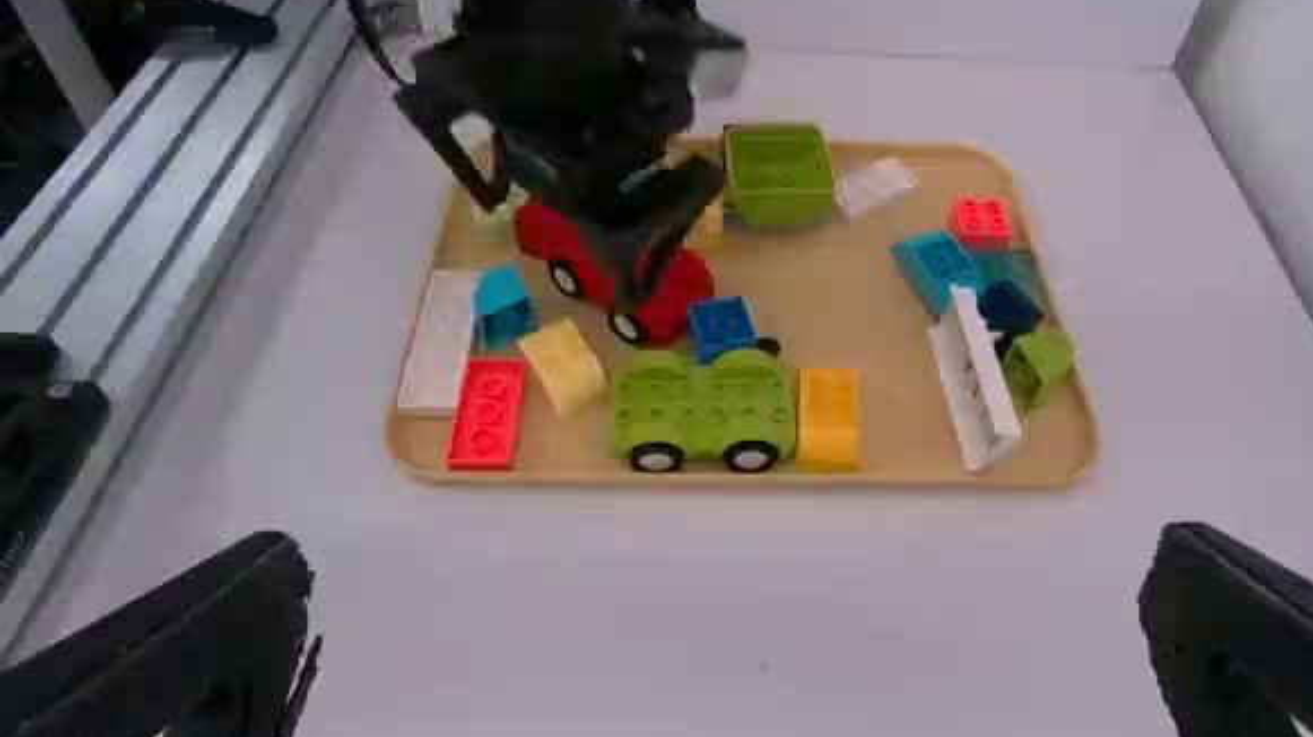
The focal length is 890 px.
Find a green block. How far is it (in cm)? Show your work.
Location: (1042, 356)
Edges: (1014, 341), (1059, 386)
Size in pixels = sqrt((1059 - 1014)**2 + (386 - 341)**2) = 64 px
Physical size ~ 3.3 cm
Depth = focal length * physical size / size in pixels = 890 * 3.3 / 64 = 45.9 cm
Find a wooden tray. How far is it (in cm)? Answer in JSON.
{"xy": [825, 292], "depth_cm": 54.8}
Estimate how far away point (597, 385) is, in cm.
48.5
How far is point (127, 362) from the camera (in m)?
0.45
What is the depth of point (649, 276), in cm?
39.1
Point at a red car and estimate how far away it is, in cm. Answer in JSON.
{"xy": [550, 236], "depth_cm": 53.1}
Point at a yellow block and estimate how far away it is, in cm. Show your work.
Location: (825, 389)
Edges: (828, 369), (828, 471)
Size in pixels = 471 - 369 = 102 px
Physical size ~ 5.4 cm
Depth = focal length * physical size / size in pixels = 890 * 5.4 / 102 = 47.1 cm
